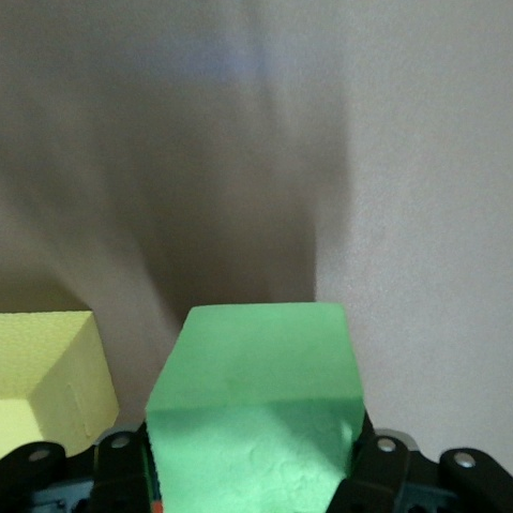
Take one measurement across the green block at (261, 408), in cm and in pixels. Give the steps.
Physical span ≈ 5.8 cm
Opposite edges: (147, 408), (363, 408)
Span in pixels = 363 - 147 = 216 px
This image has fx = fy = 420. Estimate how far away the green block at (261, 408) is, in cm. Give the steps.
Distance = focal length × physical span / span in pixels = 420 × 5.8 / 216 = 11.3 cm
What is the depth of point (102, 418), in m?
0.201
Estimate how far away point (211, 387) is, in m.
0.117
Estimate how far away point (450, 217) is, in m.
0.183
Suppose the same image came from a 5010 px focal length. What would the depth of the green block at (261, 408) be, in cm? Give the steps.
Distance = focal length × physical span / span in pixels = 5010 × 5.8 / 216 = 134.5 cm
